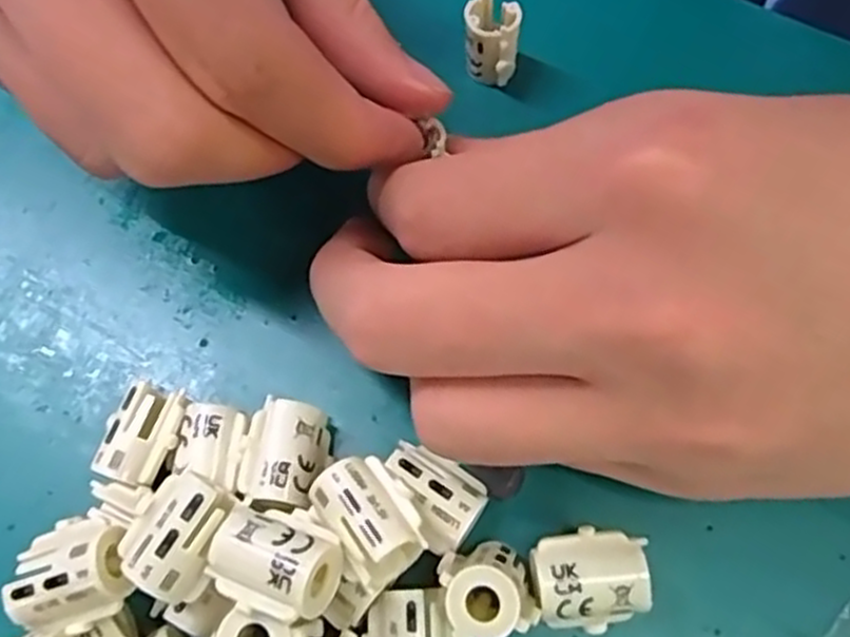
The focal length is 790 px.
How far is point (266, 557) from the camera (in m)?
0.14
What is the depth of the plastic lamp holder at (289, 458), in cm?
17.1
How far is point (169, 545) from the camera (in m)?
0.15
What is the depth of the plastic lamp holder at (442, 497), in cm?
16.6
